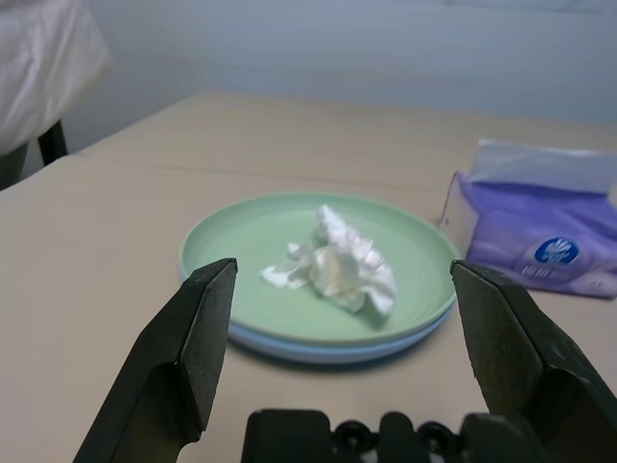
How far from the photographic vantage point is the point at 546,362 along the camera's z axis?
2.91 inches

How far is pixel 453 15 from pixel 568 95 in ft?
1.61

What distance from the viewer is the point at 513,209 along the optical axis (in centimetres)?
27.7

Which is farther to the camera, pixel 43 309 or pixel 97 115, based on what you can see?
pixel 97 115

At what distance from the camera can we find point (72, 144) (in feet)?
4.89

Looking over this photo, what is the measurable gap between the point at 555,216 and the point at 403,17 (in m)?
1.15

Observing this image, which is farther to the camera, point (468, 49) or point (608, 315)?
point (468, 49)

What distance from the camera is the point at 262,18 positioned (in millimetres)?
1220

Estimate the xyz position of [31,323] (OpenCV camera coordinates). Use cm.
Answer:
(-16.4, 5.2, 22.1)

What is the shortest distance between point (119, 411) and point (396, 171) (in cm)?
49.2

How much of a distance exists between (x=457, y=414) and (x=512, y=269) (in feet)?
0.44

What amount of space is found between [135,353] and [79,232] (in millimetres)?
291

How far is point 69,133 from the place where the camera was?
1471 mm

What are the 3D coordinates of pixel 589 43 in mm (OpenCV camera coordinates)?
(894, -611, 1199)

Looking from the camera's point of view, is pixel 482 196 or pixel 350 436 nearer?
pixel 350 436

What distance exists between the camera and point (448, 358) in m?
0.22

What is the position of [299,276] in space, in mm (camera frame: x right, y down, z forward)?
(-7, 27, 250)

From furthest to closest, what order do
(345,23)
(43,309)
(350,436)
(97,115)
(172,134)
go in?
1. (97,115)
2. (345,23)
3. (172,134)
4. (43,309)
5. (350,436)

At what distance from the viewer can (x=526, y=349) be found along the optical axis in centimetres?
7.9

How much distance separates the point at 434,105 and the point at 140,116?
3.547 ft

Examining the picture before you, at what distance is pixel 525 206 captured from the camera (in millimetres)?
280

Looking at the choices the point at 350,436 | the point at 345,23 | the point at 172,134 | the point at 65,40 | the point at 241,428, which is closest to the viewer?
the point at 350,436

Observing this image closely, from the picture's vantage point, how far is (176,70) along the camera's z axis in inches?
52.13
